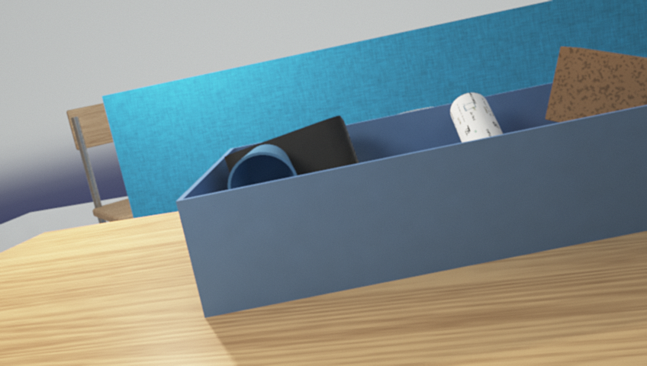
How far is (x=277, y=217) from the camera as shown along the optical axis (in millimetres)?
665

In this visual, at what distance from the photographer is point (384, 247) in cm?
67.0

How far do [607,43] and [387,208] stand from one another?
0.942 metres

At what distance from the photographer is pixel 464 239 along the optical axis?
2.195 feet

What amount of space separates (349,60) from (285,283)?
36.49 inches

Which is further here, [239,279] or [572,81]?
[572,81]

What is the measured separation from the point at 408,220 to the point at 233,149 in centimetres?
44.6

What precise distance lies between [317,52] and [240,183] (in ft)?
2.684

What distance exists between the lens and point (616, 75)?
2.482 ft

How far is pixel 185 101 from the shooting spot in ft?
5.361

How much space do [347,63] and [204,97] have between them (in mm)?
353

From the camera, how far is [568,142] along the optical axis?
2.142 ft

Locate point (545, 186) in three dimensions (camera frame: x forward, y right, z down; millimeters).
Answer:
(660, 212, 3)

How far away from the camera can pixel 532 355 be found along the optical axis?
0.470 m

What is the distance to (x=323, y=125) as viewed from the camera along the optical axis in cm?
81.8

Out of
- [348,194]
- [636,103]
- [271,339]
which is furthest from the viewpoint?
[636,103]

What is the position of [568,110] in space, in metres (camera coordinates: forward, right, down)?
(0.796, 0.283, -0.084)

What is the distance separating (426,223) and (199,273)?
0.740 ft

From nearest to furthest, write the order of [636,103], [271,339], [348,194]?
[271,339] < [348,194] < [636,103]

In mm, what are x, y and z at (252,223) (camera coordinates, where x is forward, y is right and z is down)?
(666, -68, 39)

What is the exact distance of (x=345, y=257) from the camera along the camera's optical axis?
0.672m

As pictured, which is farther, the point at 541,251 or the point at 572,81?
the point at 572,81
